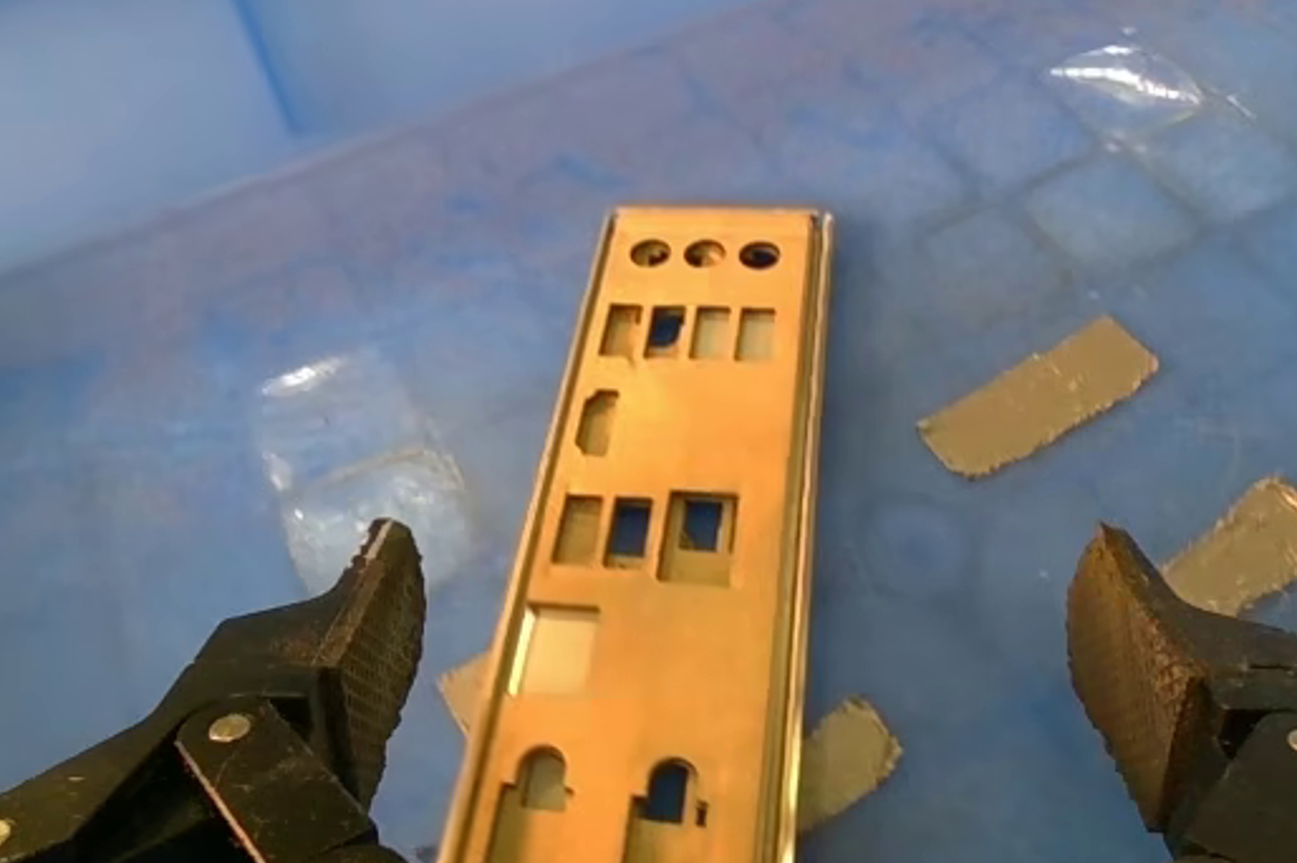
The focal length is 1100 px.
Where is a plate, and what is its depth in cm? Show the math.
Pixel: (659, 447)
Edges: (506, 601), (806, 621)
Apparent size = sqrt((806 - 506)**2 + (621 - 601)**2) = 301 px
Real size ~ 4.7 cm
Distance from the camera = focal length * real size / apparent size = 1100 * 4.7 / 301 = 17.2 cm
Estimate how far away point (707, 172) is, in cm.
24.9
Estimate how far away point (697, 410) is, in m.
0.194
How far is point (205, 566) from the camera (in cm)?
19.6
